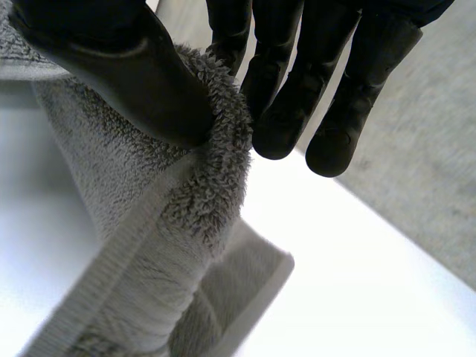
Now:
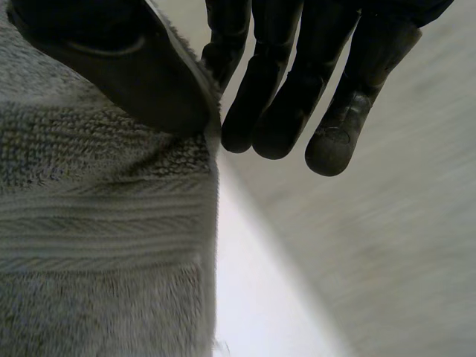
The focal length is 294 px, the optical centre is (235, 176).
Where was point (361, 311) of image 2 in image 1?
[472, 248]
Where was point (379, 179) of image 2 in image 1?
[452, 124]
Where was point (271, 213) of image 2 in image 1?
[358, 183]
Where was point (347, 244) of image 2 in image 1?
[439, 190]
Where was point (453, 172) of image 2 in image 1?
out of view
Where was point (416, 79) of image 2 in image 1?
[462, 28]
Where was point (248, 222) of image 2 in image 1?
[341, 195]
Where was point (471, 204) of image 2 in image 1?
out of view
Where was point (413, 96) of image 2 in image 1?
[464, 43]
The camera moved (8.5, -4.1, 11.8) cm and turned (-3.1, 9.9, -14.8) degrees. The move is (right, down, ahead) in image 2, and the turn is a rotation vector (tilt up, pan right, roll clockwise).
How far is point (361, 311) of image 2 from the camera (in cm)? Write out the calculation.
Match in image 1: (472, 248)
Lens distortion: small
With the camera's turn undone = (472, 248) rotated by (3.1, -9.9, 14.8) degrees = (375, 270)
Shift in y = 270 - 311 = -41 px
Pixels from centre = 270 - 176 = 94 px
Depth = (focal length * move down - pixels from centre * move ahead) / shift = (294 * (-4.1) - 94 * 11.8) / (-41) = (-1205.4 - 1109.2) / (-41) = -2314.6 / (-41) = 56.5 cm
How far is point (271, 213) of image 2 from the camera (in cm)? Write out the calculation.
Match in image 1: (358, 183)
Lens distortion: small
With the camera's turn undone = (358, 183) rotated by (3.1, -9.9, 14.8) degrees = (299, 190)
Shift in x = 299 - 271 = 28 px
Pixels from centre = 299 - 235 = 64 px
Depth = (focal length * move right - pixels from centre * move ahead) / shift = (294 * 8.5 - 64 * 11.8) / 28 = (2499 - 755.2) / 28 = 1743.8 / 28 = 62.3 cm
